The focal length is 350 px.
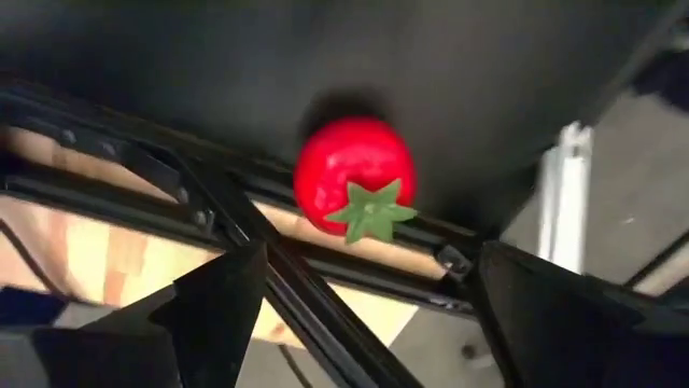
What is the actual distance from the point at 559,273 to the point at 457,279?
7.10 inches

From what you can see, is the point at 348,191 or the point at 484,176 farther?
the point at 484,176

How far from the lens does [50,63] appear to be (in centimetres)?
20.0

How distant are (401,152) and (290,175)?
0.086 meters

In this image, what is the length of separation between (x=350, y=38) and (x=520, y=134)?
0.134 meters

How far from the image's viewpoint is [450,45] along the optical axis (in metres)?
0.207

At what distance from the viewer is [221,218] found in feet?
0.603

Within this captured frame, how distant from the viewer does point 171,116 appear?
22.1cm

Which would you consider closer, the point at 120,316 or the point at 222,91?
the point at 120,316

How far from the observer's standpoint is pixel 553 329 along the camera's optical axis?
0.075 m

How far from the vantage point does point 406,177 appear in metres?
0.193

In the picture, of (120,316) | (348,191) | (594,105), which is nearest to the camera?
(120,316)

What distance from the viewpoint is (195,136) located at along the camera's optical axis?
0.228 metres

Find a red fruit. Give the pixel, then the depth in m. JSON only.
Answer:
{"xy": [355, 174], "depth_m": 0.186}

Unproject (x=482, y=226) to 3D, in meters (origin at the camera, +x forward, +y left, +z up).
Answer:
(0.283, -0.111, -0.024)

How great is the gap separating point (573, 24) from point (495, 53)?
46mm

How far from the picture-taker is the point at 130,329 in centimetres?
5.6

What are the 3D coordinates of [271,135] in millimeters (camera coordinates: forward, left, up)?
(231, 50, 41)
